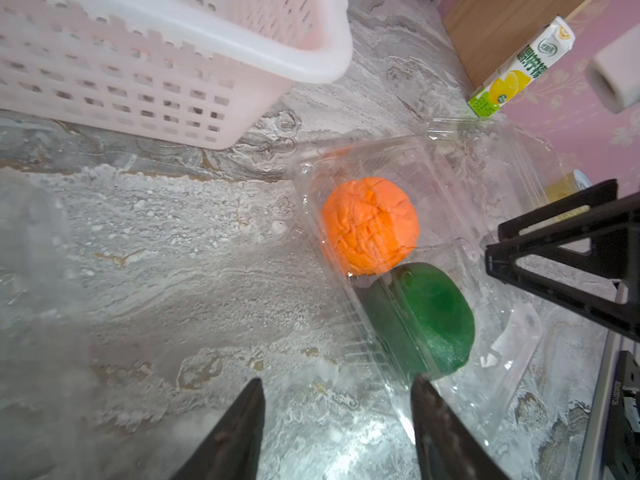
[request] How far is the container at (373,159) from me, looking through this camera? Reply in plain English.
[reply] The camera is separated from the container at (373,159) by 27.5 cm.
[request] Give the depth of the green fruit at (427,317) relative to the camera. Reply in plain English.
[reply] The distance between the lens and the green fruit at (427,317) is 15.5 cm.
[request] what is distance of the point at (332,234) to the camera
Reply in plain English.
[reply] The point at (332,234) has a depth from the camera of 17.1 cm.
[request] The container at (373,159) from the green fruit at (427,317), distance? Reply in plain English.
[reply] The Euclidean distance from the container at (373,159) to the green fruit at (427,317) measures 17.1 cm.
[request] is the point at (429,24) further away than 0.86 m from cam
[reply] Nope.
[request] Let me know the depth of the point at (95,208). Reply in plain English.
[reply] The range from the camera to the point at (95,208) is 15.3 cm.
